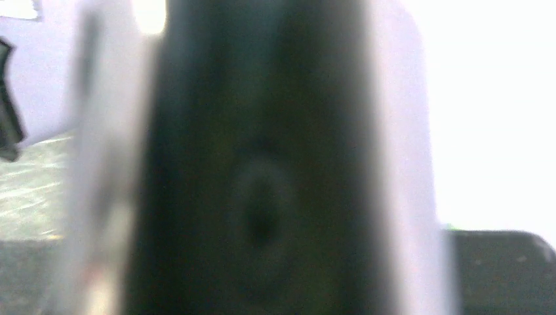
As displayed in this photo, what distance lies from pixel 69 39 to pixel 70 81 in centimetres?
8.4

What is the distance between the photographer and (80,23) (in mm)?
532

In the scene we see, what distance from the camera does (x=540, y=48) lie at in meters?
0.348

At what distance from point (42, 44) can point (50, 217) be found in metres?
0.309

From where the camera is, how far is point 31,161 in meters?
0.514

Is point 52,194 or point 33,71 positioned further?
point 33,71

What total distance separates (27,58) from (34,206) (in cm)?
26.1

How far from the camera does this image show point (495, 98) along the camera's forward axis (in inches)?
15.68

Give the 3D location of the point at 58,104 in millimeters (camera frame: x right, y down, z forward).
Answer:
(-455, -106, 570)

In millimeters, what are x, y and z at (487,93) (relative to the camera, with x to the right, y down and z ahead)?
(291, -89, 401)

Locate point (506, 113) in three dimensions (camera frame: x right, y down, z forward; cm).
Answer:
(31.7, -6.1, 39.9)

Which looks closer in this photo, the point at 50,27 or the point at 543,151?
the point at 543,151

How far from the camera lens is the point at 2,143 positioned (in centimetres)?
30.4

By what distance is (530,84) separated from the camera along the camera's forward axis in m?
0.370

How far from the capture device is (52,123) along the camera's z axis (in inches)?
22.69

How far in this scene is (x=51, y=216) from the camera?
0.440m

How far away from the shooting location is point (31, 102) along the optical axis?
20.90 inches

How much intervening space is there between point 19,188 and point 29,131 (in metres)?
0.142

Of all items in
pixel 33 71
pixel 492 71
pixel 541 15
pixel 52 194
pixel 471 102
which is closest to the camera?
pixel 541 15

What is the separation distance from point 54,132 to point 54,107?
0.052m

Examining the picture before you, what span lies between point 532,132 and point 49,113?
83.6 cm

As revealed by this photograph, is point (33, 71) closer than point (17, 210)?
No

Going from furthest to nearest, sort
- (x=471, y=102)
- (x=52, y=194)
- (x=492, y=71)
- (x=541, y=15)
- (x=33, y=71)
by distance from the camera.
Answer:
(x=33, y=71) > (x=52, y=194) > (x=471, y=102) > (x=492, y=71) > (x=541, y=15)
